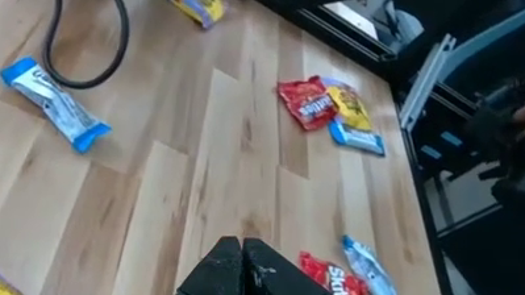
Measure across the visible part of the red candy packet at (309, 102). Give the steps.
Physical span: about 6.6 cm
Opposite edges: (296, 82), (323, 125)
Span in the image = sqrt((323 - 296)^2 + (125 - 82)^2) = 51 px
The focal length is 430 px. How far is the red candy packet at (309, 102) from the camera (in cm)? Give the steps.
Distance from the camera = focal length * physical span / span in the image = 430 * 6.6 / 51 = 55.6 cm
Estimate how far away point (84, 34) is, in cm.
41.0
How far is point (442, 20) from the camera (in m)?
0.627
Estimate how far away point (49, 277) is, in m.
0.275
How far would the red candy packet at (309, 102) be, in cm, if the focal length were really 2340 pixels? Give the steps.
Distance from the camera = focal length * physical span / span in the image = 2340 * 6.6 / 51 = 302.8 cm
